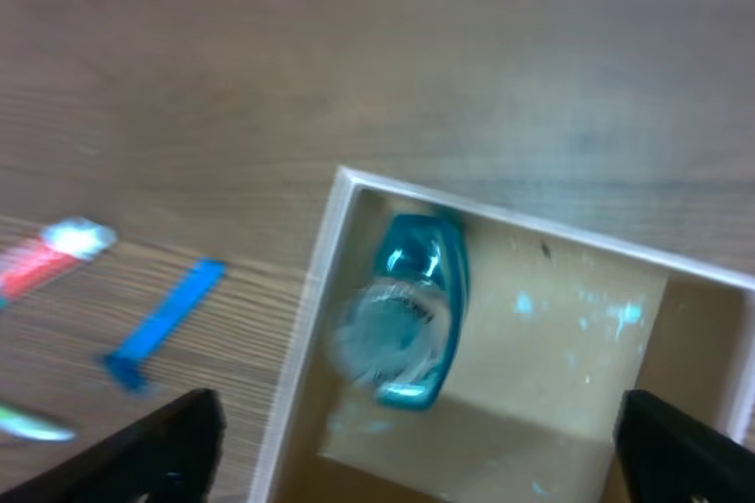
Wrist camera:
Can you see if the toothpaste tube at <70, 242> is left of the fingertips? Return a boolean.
True
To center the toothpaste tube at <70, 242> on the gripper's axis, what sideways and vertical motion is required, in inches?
left by 9.5; down by 2.2
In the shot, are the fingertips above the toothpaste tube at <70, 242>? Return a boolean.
False
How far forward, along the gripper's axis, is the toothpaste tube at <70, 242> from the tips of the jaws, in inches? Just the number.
8.5
